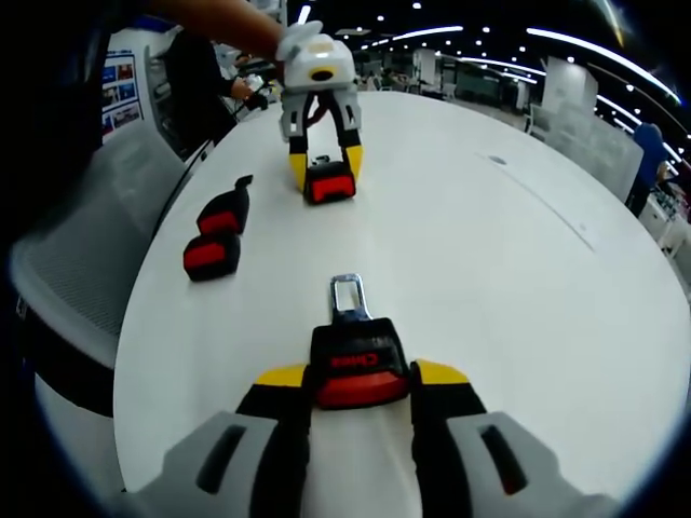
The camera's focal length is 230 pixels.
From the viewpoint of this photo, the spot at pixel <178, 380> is 113 millimetres away.
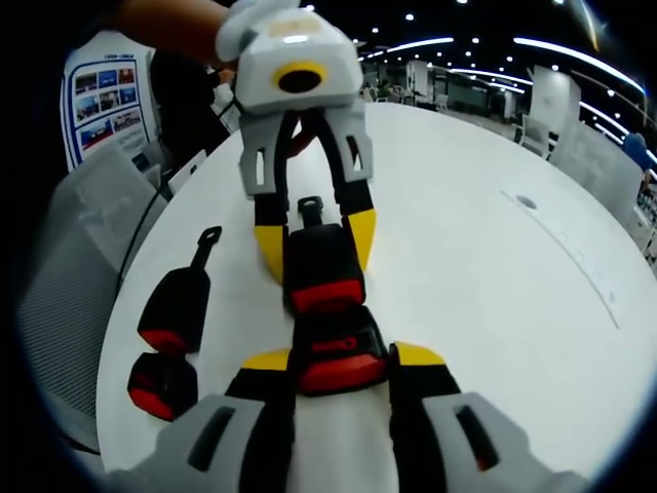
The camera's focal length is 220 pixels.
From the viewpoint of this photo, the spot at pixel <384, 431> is 86 millimetres away.
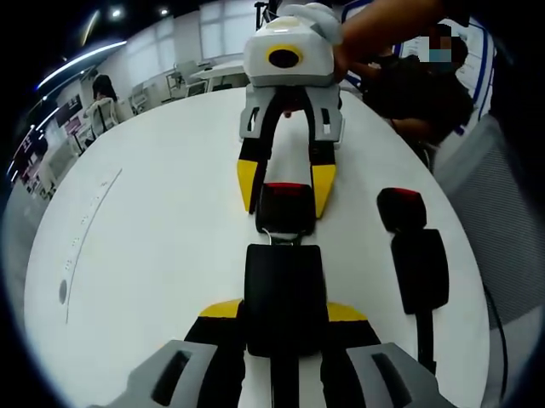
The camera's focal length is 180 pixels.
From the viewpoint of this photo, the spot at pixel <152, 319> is 107 millimetres away.
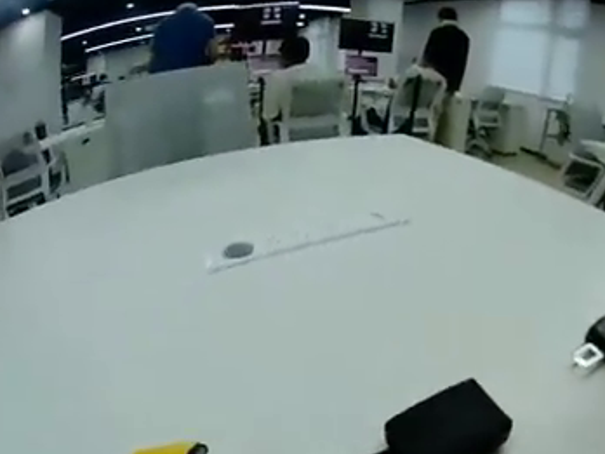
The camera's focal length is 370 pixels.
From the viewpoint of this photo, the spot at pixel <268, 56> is 2934 millimetres away.
